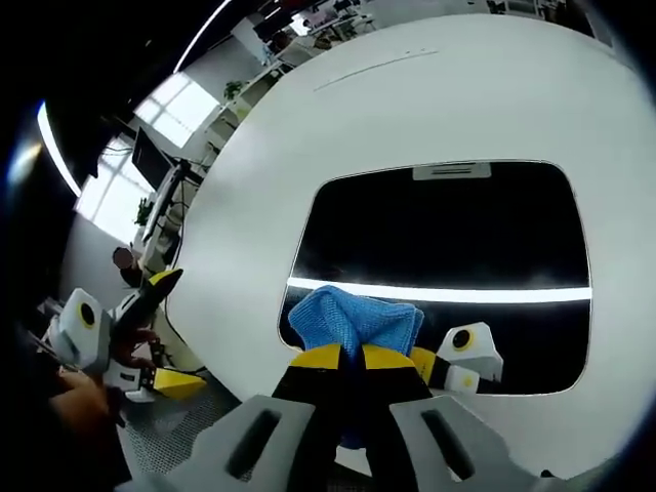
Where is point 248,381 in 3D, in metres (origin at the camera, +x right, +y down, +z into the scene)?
(-0.094, 0.138, 0.178)

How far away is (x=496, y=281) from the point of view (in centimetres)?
10.5

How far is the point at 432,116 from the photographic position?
0.197 m

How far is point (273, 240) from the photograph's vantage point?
0.797 ft

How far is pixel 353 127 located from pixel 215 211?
323 millimetres

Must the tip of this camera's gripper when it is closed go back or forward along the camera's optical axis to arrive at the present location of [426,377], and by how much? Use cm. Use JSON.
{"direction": "back", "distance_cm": 2.4}

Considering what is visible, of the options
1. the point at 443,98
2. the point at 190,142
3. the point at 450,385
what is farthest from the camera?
the point at 190,142

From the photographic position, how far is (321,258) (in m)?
0.185

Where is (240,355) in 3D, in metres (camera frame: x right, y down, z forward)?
(-0.108, 0.117, 0.199)

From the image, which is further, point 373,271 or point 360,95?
point 360,95

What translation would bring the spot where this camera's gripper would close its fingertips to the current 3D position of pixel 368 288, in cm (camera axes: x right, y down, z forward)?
(1.0, -2.7, 2.3)

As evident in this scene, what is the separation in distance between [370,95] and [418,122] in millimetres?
138

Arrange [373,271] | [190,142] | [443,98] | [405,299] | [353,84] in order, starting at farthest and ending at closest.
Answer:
[190,142] > [353,84] > [443,98] > [373,271] > [405,299]

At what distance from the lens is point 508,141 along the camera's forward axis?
135 millimetres

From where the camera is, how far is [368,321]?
11.2 centimetres

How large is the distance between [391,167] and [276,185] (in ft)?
0.575

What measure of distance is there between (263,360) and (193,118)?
5404 mm

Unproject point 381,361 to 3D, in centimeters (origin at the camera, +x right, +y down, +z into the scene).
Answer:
(2.0, 5.4, 9.2)

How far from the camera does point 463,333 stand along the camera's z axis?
4.10 inches

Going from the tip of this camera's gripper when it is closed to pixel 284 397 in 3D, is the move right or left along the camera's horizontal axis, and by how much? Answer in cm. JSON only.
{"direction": "left", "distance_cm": 3.2}

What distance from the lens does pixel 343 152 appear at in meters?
0.245

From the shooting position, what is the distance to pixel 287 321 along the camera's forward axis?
0.586 feet

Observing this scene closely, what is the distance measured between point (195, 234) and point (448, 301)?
1.694 feet

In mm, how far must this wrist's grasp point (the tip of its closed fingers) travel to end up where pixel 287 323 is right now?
75

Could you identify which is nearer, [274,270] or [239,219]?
[274,270]

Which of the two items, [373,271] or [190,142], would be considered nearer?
[373,271]

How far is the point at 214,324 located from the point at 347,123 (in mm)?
338
